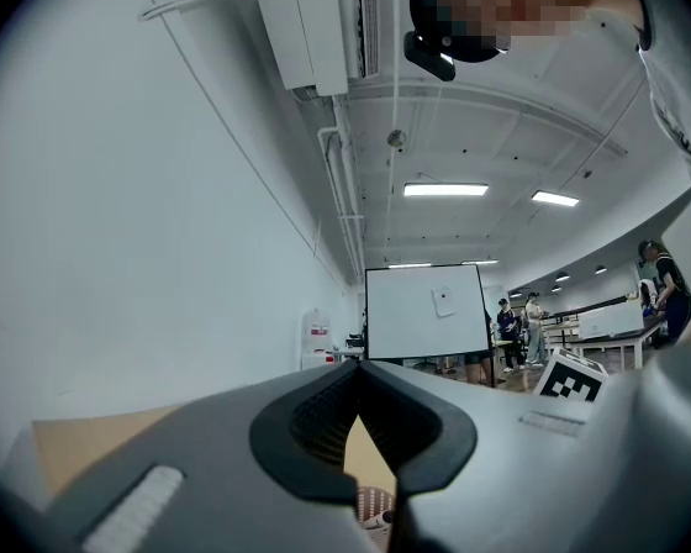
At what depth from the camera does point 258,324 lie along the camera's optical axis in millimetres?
1132

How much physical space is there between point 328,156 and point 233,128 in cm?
94.9

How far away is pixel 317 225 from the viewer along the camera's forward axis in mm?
2525

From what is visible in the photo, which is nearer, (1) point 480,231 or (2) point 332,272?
(2) point 332,272

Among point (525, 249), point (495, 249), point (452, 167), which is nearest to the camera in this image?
point (452, 167)

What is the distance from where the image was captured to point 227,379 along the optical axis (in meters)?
0.793

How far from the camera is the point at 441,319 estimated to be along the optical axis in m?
1.525

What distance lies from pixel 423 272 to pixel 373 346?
0.832 meters

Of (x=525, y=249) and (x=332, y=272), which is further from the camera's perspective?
(x=525, y=249)

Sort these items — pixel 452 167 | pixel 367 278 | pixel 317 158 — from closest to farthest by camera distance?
pixel 367 278 → pixel 317 158 → pixel 452 167

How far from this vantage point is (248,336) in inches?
40.13

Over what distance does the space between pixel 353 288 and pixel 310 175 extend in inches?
126.21

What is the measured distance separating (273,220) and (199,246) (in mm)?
738

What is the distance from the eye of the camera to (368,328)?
1.628 metres

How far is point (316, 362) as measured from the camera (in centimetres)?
173.6

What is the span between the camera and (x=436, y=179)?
2.749m

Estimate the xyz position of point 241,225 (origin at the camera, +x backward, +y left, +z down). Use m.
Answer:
(-0.991, 0.608, -0.297)

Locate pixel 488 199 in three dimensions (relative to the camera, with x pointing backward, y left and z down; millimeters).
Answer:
(-3045, -2883, -1576)

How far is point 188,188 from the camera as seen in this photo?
61.0 centimetres

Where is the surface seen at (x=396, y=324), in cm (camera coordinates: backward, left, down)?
(-159.5, -45.5, 42.6)

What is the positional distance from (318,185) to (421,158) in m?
1.593

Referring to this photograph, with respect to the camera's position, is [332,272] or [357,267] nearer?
[332,272]

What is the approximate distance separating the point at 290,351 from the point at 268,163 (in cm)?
156.4
